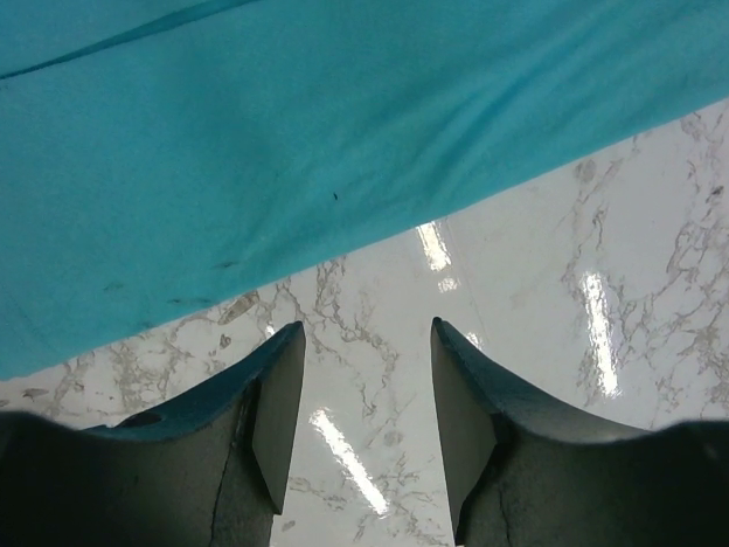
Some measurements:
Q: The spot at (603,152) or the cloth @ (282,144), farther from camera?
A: The spot at (603,152)
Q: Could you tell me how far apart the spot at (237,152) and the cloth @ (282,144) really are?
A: Around 1.9 cm
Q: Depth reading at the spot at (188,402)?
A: Around 8.3 cm
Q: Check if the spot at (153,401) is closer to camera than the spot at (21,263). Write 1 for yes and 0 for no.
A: 0
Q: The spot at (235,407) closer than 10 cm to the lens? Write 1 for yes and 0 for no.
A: 1
